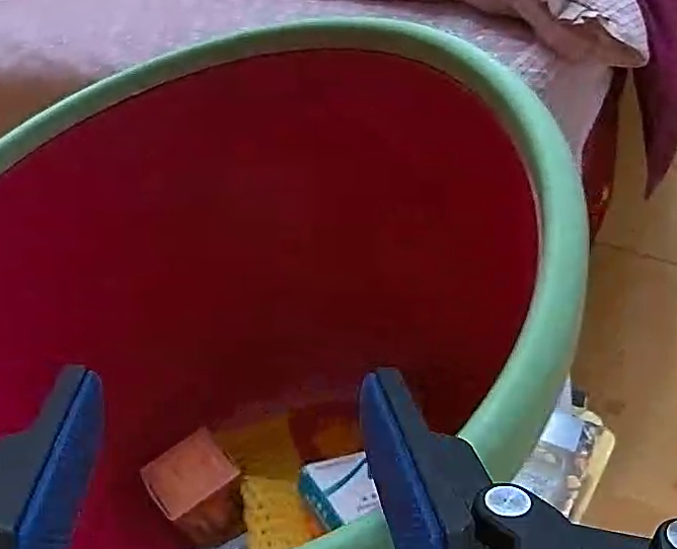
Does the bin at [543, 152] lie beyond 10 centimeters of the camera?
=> Yes.
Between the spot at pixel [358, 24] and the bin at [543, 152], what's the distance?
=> 10.8 centimeters.
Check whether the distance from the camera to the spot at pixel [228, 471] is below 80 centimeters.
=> Yes.
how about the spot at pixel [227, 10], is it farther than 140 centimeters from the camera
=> No.
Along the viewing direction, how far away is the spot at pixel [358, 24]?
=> 24.2 centimeters.
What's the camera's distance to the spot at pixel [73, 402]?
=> 10.0 centimeters.
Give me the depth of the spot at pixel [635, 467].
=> 66.2 centimeters.
